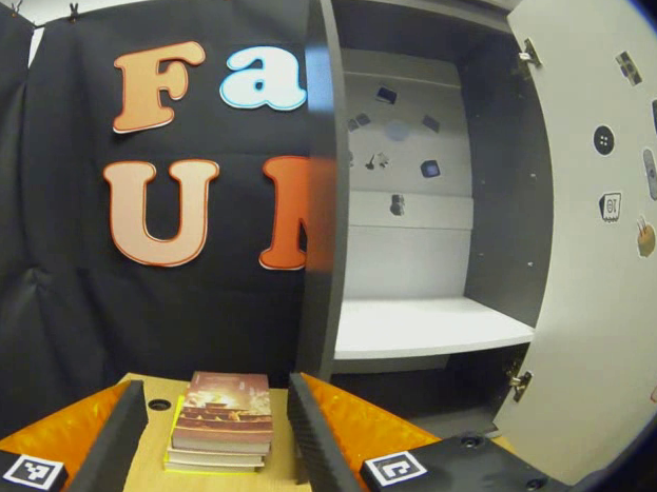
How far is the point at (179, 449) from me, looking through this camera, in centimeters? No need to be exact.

44cm

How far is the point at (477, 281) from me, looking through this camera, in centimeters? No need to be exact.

69cm

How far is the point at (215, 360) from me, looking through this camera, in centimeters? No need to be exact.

85cm

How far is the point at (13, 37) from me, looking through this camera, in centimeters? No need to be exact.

50cm

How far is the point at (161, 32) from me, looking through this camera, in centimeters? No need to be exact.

74cm

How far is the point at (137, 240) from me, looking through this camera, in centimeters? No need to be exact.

79cm

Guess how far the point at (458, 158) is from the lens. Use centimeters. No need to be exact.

73cm

